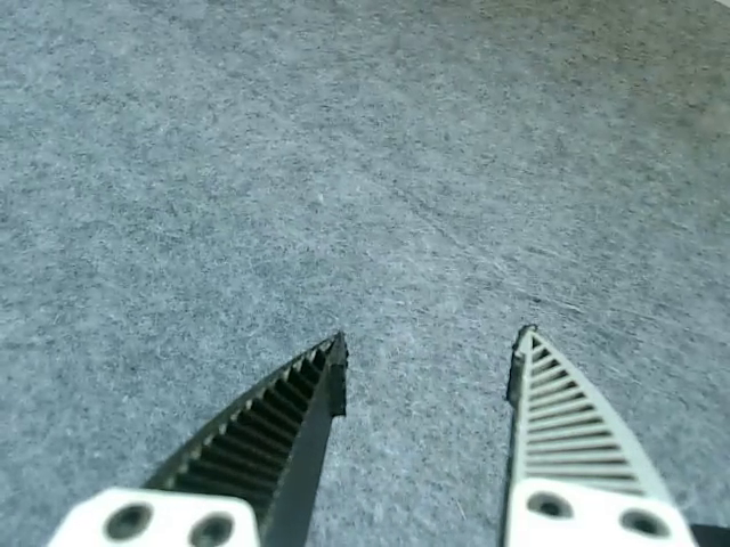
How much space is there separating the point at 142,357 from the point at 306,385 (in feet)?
0.376

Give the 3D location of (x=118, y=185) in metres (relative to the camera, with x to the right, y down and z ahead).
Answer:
(-0.115, -0.041, 0.241)

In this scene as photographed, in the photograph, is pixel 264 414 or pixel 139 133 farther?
pixel 139 133

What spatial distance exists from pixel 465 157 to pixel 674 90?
149 mm

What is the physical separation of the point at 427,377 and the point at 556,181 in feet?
0.426

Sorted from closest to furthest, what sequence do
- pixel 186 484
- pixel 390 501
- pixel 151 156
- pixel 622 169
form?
pixel 186 484 < pixel 390 501 < pixel 151 156 < pixel 622 169

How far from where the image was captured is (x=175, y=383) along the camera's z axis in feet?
0.648

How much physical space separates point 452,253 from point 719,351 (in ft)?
0.404

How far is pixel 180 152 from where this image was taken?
25.5 centimetres

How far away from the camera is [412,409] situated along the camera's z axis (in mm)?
200

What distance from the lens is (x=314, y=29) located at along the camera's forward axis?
310 millimetres

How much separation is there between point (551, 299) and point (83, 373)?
0.195 m

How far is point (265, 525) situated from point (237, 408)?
0.028m

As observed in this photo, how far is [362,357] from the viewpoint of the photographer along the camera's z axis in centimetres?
20.9

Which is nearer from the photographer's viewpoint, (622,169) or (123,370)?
(123,370)

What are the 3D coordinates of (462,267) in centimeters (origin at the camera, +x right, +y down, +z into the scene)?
(4.5, -0.3, 23.5)

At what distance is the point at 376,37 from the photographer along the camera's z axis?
0.312 metres

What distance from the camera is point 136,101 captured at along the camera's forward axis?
0.269 metres

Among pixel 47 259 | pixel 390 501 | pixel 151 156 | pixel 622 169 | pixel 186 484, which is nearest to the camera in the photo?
pixel 186 484

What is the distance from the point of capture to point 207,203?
241 mm

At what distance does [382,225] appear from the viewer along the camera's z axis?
24.3cm

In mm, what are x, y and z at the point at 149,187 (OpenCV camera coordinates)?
(-101, -40, 242)

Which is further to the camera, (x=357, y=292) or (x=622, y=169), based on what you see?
(x=622, y=169)
